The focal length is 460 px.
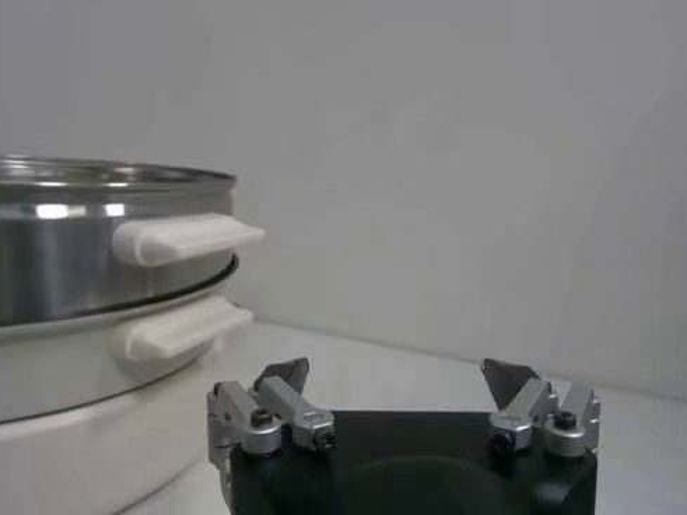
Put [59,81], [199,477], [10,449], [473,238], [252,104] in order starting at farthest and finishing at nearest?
[59,81] > [252,104] > [473,238] > [199,477] > [10,449]

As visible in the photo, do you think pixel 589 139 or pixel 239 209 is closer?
pixel 589 139

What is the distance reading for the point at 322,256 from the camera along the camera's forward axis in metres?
0.628

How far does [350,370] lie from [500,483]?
423 mm

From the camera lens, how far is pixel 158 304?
28.5cm

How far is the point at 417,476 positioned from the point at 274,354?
45.9 centimetres

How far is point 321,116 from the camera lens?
60.2cm

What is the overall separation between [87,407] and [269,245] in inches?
15.63

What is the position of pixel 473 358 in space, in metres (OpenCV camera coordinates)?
(0.166, 0.129, 0.570)

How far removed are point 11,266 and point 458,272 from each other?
446mm

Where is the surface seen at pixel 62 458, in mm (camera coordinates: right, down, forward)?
(-160, 115, 272)

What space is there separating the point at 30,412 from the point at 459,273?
44.0 centimetres

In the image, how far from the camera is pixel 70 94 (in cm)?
74.3

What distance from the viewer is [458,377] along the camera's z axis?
20.87 inches

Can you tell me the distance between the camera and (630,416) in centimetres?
45.7

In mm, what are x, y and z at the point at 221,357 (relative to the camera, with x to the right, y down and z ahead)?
(-100, 83, 387)

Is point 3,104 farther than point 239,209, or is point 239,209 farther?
point 3,104

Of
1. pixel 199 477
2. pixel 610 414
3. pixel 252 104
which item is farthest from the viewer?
pixel 252 104

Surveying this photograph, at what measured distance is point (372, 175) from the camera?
1.922 feet

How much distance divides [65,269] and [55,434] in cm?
9.5

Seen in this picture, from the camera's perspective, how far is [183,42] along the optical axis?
25.91 inches

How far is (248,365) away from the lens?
1.772ft

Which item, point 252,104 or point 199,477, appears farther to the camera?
point 252,104
